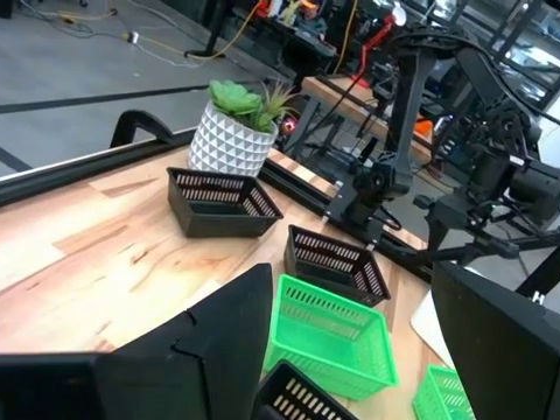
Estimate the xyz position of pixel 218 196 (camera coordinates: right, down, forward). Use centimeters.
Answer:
(-9.9, -2.2, 64.1)

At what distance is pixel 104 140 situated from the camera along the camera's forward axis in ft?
7.646

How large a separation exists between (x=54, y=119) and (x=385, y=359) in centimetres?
241.7

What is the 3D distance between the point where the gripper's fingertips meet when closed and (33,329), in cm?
35.2

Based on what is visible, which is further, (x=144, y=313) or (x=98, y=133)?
(x=98, y=133)

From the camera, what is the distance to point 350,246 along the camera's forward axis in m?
0.621

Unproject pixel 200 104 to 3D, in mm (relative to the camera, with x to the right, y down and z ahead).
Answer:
(-706, -948, 3488)

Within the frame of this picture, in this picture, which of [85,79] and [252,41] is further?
[252,41]

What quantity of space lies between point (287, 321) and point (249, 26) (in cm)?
455.3

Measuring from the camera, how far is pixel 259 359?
0.092 metres

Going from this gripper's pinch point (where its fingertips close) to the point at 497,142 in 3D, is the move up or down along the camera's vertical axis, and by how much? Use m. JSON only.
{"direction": "up", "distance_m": 0.122}

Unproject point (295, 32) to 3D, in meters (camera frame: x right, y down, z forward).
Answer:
(0.163, -1.753, 3.732)

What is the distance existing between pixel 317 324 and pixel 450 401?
0.669 ft

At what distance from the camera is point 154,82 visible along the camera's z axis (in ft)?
11.147

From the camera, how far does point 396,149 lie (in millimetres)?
691

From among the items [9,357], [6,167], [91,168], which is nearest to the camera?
[9,357]

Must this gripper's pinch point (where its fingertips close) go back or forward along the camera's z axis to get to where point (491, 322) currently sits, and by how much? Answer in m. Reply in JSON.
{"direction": "back", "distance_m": 0.037}

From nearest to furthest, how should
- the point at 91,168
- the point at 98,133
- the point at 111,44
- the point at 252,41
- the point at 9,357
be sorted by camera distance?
the point at 9,357
the point at 91,168
the point at 98,133
the point at 111,44
the point at 252,41

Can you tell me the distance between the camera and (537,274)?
671 mm

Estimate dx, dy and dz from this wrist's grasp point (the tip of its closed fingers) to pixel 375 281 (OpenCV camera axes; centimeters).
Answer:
(12.9, 9.2, 47.4)

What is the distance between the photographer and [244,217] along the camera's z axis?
0.559m

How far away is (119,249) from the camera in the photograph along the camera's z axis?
0.473m

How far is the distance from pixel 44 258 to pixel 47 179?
5.12 inches

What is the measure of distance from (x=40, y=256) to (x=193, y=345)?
427mm

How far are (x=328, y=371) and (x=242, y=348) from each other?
35.0 cm

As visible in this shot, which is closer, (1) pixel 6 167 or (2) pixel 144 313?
(2) pixel 144 313

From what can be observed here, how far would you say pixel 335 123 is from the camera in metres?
3.079
